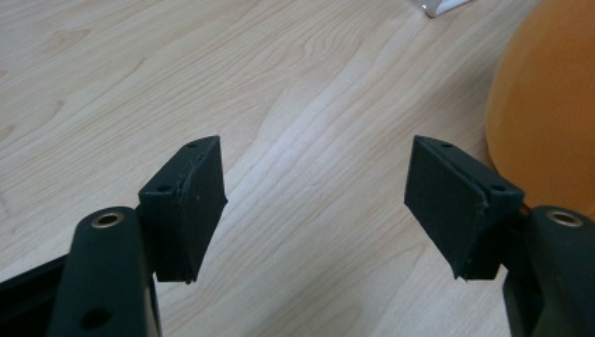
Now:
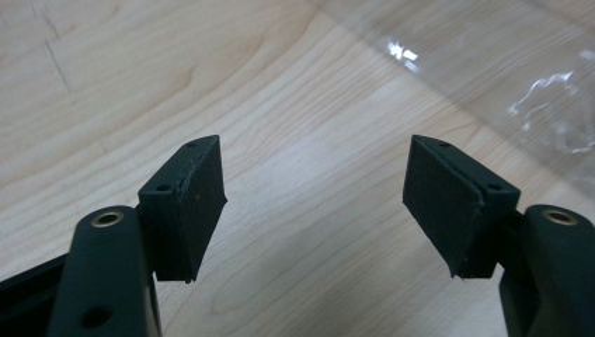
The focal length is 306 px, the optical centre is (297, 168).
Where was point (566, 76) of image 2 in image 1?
hidden
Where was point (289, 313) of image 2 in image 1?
out of view
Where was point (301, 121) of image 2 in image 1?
[253, 248]
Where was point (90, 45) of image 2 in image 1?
[31, 153]
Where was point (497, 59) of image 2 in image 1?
hidden
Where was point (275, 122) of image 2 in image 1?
[228, 251]
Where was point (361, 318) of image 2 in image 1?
out of view
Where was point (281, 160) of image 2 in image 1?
[234, 297]
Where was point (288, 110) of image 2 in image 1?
[241, 234]
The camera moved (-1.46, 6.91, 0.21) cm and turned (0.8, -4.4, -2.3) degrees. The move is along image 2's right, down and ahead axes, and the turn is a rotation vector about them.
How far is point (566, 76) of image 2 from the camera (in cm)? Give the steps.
In image 1: hidden, so can't triangulate
Depth: about 16.7 cm
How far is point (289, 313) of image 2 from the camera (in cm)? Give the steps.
In image 1: out of view, so can't triangulate
Depth: about 11.6 cm
